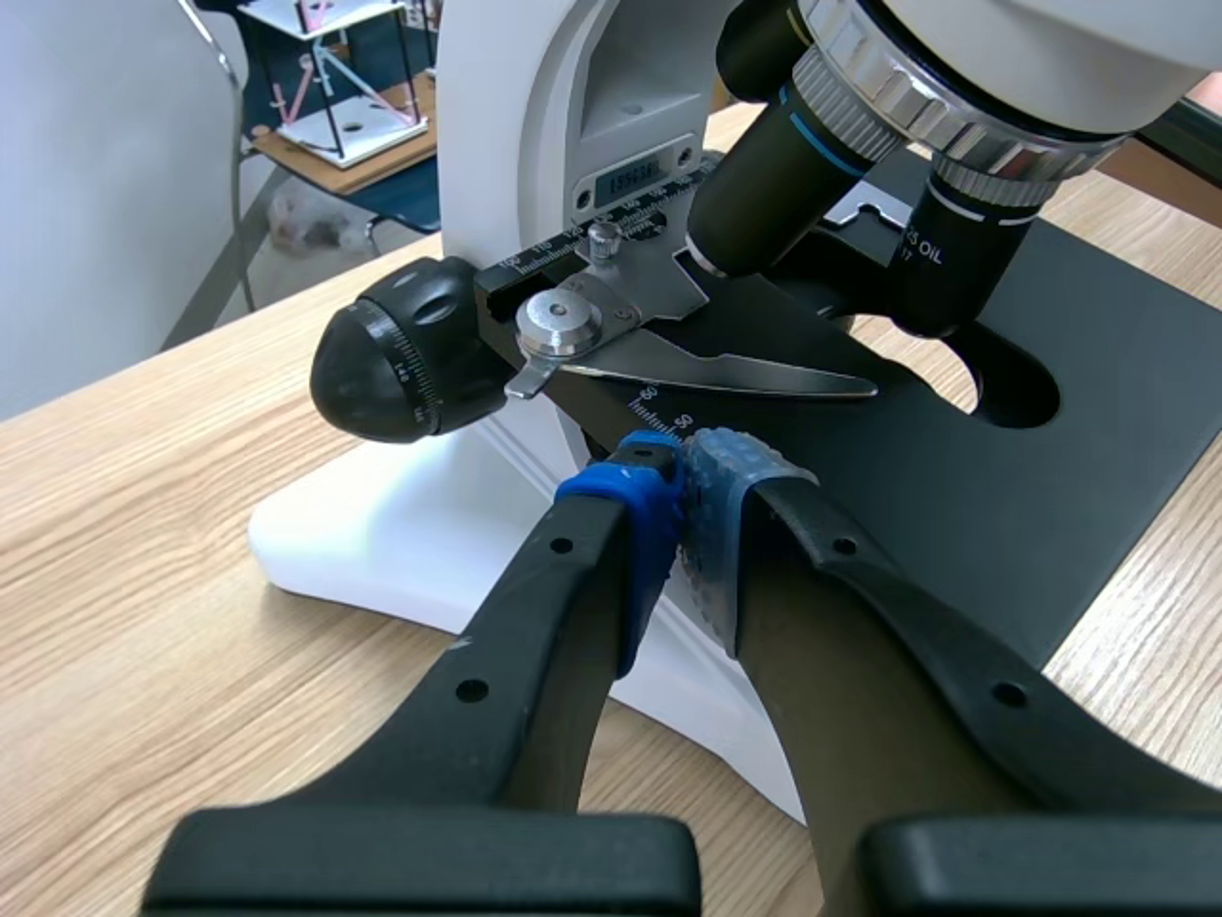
(1) Which way must the camera pan, right or left, for the objective lenses to leave the frame without ever passing the middle?
Solution: left
(2) Which way should the gripper drift, left or right, to steer clear of the objective lenses?
Solution: left
